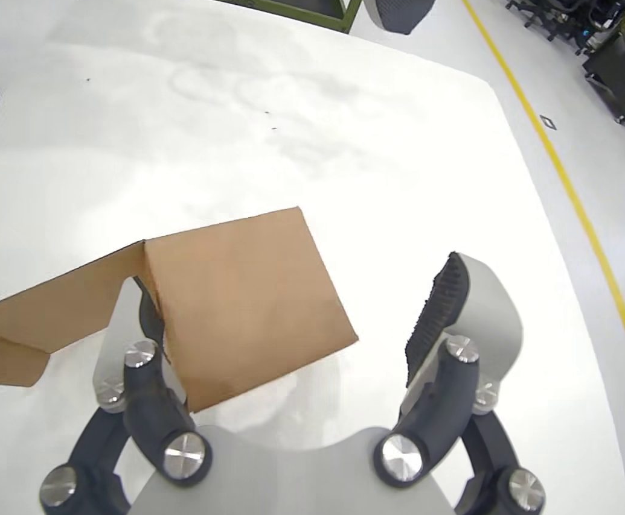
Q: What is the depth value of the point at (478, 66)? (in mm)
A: 2286 mm
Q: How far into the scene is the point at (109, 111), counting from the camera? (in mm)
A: 255 mm
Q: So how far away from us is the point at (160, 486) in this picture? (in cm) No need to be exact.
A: 5 cm
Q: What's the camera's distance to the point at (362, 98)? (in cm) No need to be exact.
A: 36 cm
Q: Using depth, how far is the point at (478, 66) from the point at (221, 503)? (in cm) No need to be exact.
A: 308 cm
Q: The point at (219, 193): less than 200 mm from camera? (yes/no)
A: No
